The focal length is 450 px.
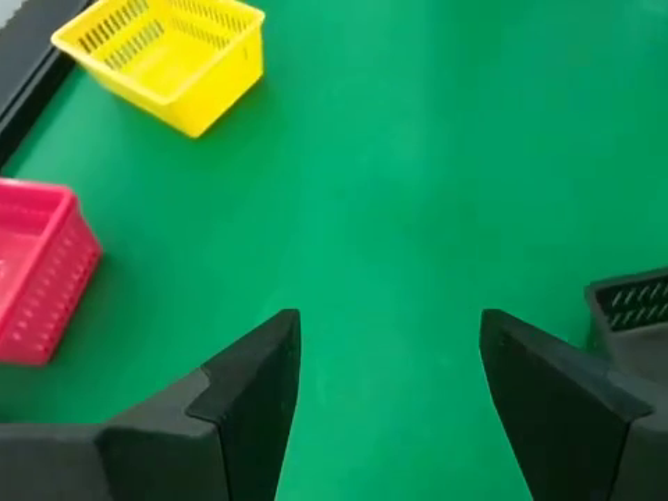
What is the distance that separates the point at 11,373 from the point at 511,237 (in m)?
0.345

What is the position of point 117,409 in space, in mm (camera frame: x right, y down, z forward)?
(-133, 98, 280)

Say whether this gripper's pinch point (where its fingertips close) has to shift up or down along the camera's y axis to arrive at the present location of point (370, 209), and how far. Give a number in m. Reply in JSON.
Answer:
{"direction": "up", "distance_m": 0.050}

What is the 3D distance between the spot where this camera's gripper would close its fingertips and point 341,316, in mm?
182

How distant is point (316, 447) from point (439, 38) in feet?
1.161

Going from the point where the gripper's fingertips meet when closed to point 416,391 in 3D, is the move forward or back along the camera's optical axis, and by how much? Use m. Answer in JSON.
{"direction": "forward", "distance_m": 0.151}

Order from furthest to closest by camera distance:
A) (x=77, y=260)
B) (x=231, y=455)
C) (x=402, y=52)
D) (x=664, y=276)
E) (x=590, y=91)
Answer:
(x=402, y=52) → (x=590, y=91) → (x=77, y=260) → (x=664, y=276) → (x=231, y=455)

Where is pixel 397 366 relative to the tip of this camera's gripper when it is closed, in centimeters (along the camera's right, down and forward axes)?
(2.4, 5.0, 16.0)

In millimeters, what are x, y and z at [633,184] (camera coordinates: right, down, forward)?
(209, -46, 306)

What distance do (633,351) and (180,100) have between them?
346 millimetres

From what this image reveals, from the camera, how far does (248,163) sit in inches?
14.27

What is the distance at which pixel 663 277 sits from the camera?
0.226m

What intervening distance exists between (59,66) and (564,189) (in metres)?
0.467

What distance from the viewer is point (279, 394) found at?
0.086 m

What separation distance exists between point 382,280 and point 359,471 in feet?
0.379

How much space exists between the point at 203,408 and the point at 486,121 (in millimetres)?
343

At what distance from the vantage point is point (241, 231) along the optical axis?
1.088ft

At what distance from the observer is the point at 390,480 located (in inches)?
9.45

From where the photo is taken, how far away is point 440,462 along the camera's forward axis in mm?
241

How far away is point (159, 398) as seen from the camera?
0.213ft

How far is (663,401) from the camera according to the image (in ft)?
0.199

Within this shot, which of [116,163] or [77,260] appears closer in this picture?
[77,260]

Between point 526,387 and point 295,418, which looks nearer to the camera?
point 526,387

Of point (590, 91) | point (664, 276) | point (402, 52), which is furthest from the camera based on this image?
point (402, 52)

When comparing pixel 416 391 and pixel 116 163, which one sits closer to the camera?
pixel 416 391

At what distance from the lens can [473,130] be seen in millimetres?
348

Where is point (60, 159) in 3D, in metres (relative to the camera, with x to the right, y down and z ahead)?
(-0.234, -0.078, 0.392)
